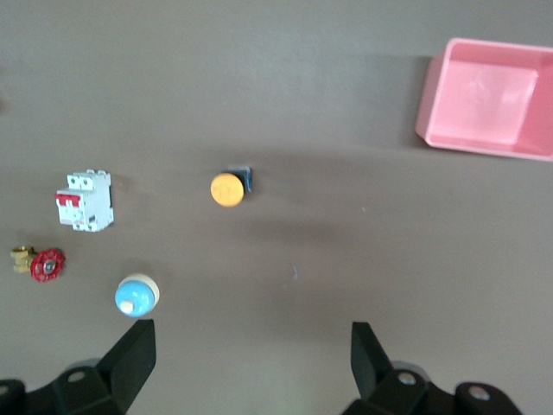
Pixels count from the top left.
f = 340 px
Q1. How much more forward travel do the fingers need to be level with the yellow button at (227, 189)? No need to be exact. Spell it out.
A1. Twenty-four centimetres.

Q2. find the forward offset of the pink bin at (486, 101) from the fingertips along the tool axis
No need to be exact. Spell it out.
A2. Twenty-seven centimetres.

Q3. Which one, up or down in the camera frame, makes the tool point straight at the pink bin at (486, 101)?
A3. Up.

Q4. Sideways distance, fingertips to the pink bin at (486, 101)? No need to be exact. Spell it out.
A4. Right twenty-eight centimetres.

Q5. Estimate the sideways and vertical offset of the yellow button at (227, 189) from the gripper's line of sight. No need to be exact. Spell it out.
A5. Left five centimetres / up five centimetres.

